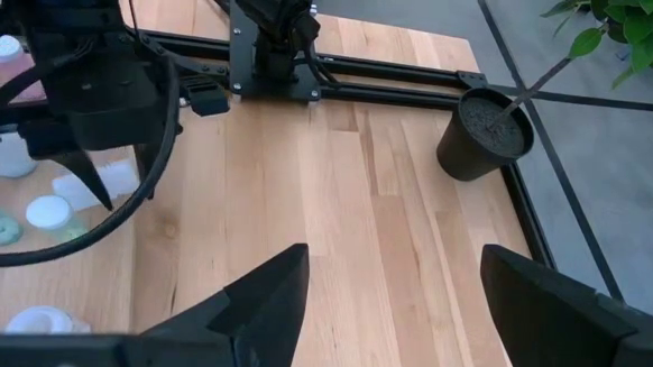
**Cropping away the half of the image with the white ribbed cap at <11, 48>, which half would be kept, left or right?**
right

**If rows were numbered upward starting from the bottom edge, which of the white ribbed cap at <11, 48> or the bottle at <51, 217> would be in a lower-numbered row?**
the bottle

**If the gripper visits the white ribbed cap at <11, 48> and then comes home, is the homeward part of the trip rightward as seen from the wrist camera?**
yes

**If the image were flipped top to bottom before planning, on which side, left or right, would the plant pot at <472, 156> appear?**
right

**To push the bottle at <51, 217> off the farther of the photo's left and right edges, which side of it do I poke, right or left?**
left

